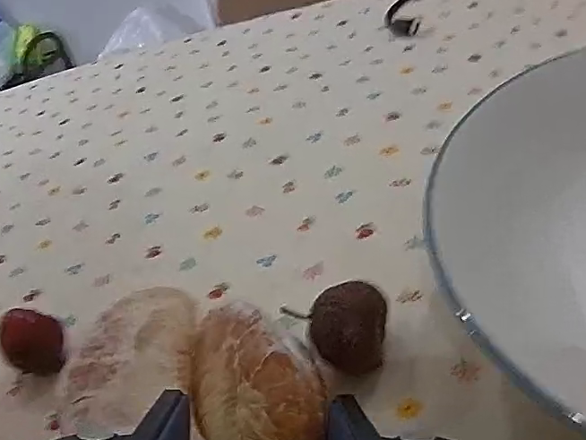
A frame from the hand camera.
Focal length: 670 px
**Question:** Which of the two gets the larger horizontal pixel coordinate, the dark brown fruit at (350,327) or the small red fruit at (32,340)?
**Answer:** the dark brown fruit

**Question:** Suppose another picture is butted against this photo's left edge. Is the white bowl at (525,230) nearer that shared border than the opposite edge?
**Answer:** no

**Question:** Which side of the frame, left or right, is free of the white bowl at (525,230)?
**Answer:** left

